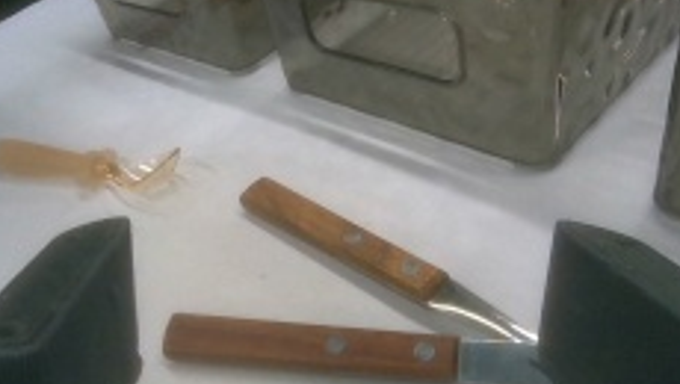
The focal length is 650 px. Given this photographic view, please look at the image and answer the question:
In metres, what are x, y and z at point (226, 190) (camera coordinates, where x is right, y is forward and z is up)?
(-0.052, 0.287, 0.001)

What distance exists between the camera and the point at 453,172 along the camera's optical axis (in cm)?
26.7

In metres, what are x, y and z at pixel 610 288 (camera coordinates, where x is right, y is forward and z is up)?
(0.035, 0.086, -0.013)

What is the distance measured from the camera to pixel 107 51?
428mm

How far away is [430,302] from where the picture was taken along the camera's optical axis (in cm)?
21.4

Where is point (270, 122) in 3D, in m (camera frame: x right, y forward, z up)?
(-0.035, 0.322, 0.035)

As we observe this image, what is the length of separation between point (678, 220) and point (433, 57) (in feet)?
0.438

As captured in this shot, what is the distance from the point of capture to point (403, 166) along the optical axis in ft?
0.905

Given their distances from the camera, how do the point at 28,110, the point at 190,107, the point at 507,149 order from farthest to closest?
1. the point at 28,110
2. the point at 190,107
3. the point at 507,149

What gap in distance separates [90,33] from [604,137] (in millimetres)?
357

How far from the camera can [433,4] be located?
237mm

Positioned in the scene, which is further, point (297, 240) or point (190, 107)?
point (190, 107)

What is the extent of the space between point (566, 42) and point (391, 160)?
8.6 cm

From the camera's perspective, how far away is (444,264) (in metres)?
0.231

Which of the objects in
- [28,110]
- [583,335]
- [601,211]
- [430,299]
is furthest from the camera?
[28,110]

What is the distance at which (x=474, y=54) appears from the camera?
239 millimetres

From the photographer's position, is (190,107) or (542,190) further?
(190,107)

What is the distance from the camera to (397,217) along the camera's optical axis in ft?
0.831

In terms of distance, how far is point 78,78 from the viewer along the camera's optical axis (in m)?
0.407

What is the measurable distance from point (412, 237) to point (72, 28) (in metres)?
0.352

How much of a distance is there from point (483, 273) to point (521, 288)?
0.014 m

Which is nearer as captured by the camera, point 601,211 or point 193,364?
point 193,364

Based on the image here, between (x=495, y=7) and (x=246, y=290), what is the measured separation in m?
0.132
